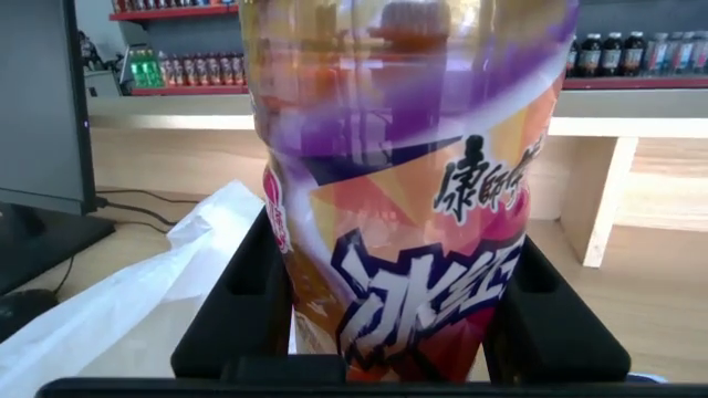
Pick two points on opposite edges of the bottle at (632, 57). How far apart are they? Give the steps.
Actual size ≈ 18.1 cm
Endpoints: (631, 75), (636, 31)
Apparent size = √((636 − 631)² + (75 − 31)²) = 44 px
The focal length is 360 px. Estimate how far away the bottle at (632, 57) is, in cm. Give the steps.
Depth = focal length × actual size ÷ apparent size = 360 × 18.1 ÷ 44 = 148.1 cm
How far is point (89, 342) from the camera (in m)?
0.248
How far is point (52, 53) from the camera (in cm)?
35.9
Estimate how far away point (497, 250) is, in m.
0.073
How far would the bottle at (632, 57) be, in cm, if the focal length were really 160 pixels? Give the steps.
Depth = focal length × actual size ÷ apparent size = 160 × 18.1 ÷ 44 = 65.8 cm
